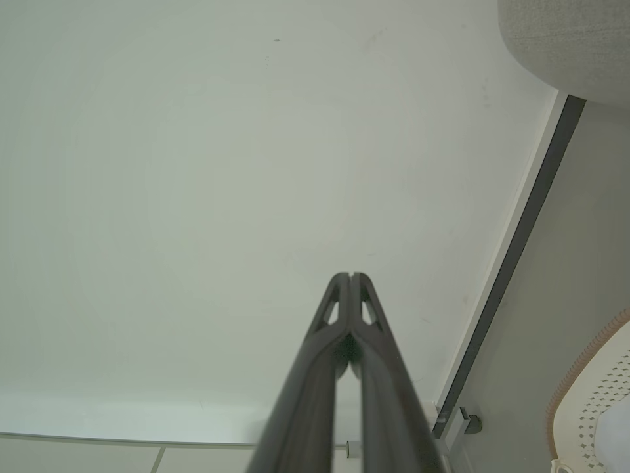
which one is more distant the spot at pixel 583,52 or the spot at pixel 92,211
The more distant is the spot at pixel 92,211.

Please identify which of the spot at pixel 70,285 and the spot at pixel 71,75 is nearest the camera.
The spot at pixel 71,75 is nearer the lens.

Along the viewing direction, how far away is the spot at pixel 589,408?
40.4 cm from the camera.

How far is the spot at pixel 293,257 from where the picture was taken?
Its depth is about 76.7 cm.

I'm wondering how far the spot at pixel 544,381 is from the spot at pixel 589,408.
They're about 23.9 cm apart.

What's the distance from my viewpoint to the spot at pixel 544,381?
Its depth is about 61.7 cm.

